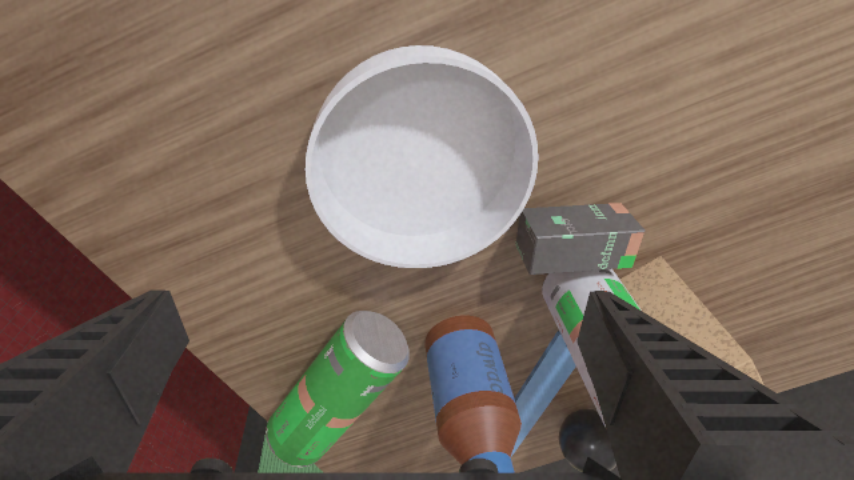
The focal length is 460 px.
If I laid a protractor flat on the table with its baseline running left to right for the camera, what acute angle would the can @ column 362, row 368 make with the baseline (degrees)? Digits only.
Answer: 55
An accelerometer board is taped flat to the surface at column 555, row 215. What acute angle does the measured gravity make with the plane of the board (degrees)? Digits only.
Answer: 0
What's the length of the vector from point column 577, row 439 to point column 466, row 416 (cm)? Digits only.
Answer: 17.8
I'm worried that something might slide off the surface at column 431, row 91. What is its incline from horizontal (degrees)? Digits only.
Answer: 0
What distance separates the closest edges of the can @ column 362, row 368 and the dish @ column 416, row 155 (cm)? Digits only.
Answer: 6.1
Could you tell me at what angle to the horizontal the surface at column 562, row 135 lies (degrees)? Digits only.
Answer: 0
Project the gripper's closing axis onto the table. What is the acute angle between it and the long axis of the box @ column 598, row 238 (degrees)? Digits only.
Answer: 0
